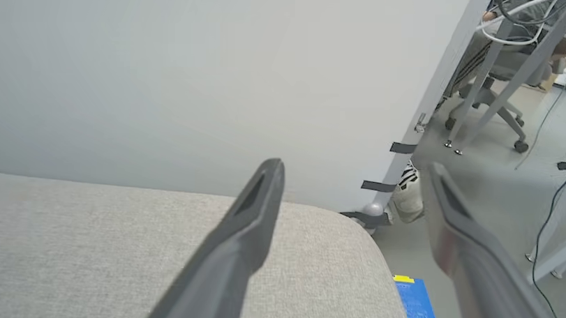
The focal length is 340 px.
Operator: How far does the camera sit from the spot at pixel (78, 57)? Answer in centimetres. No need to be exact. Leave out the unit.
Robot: 50
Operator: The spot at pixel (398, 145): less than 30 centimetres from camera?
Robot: No
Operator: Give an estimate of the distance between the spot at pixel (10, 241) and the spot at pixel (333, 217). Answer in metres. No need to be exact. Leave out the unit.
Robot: 0.34
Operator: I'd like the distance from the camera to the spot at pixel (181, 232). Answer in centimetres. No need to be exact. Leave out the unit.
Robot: 38
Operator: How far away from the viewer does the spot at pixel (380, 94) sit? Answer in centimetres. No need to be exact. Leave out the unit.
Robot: 53
